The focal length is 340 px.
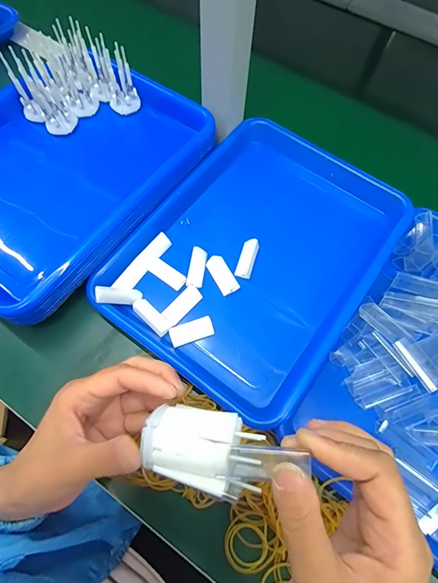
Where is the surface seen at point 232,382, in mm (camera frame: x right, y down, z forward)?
(14, 94, 351)

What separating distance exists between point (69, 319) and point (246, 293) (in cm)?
19.8

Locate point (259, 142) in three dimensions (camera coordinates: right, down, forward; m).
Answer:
(0.054, -0.198, 0.453)

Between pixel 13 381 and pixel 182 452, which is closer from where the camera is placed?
pixel 182 452

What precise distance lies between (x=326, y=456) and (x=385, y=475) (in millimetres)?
28

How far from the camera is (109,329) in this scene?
375 millimetres

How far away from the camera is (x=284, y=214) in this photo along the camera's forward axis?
1.471 feet

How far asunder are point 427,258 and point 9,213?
56.9cm

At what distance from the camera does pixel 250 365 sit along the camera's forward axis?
356 mm

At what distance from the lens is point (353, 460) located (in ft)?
0.559

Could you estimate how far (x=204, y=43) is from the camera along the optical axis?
0.361 m

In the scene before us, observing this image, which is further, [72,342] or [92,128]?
[92,128]

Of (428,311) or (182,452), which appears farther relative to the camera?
(428,311)

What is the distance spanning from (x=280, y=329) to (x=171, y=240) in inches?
6.58

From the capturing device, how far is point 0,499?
225mm

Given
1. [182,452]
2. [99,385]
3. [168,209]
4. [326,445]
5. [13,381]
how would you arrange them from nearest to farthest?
1. [326,445]
2. [182,452]
3. [99,385]
4. [13,381]
5. [168,209]

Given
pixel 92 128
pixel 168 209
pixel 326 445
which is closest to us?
pixel 326 445

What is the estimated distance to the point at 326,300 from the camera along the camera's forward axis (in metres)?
0.390

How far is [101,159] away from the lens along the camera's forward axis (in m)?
0.535

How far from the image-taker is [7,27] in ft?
1.781

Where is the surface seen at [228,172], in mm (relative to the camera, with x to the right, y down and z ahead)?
(12, -156, 447)

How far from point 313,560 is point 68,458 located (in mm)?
149

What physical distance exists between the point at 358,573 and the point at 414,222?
1.206 ft
